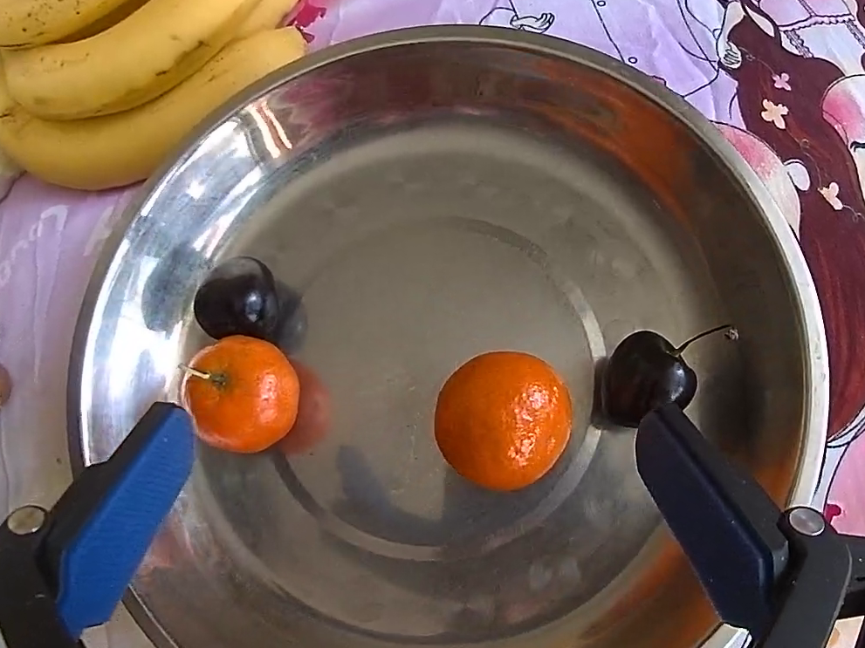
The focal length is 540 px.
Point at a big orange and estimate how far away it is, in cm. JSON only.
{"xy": [504, 407], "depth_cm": 13.0}
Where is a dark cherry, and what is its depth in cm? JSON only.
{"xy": [645, 372], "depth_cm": 13.4}
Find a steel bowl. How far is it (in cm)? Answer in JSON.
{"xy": [451, 195], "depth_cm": 19.2}
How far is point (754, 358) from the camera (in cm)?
13.3
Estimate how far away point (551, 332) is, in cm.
16.5
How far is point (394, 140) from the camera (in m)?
0.201
